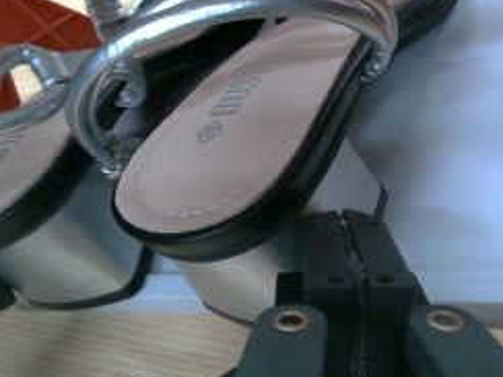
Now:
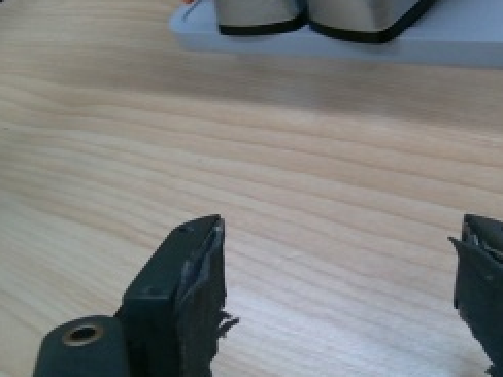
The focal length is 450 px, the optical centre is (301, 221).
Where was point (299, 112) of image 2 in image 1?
out of view
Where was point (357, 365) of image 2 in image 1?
out of view
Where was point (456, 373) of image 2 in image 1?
out of view
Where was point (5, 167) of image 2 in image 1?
out of view
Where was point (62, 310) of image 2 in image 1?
out of view
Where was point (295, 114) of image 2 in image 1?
out of view
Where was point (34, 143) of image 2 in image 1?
out of view
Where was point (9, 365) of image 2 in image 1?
out of view
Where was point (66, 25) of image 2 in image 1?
out of view
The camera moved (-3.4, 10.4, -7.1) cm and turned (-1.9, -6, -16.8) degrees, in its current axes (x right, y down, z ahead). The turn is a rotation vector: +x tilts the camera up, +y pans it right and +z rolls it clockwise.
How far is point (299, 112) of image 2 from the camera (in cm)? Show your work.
In image 1: out of view, so can't triangulate
Estimated depth ≈ 21.1 cm
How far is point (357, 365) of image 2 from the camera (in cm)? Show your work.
In image 1: out of view, so can't triangulate
Estimated depth ≈ 13.4 cm
